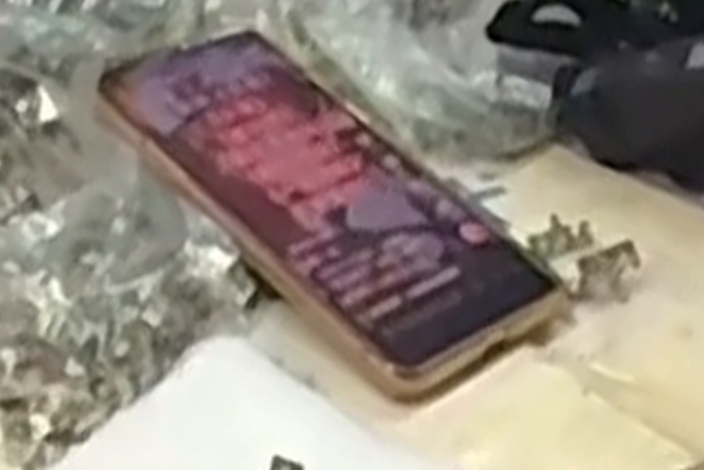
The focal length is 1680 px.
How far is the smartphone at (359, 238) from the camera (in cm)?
53.9
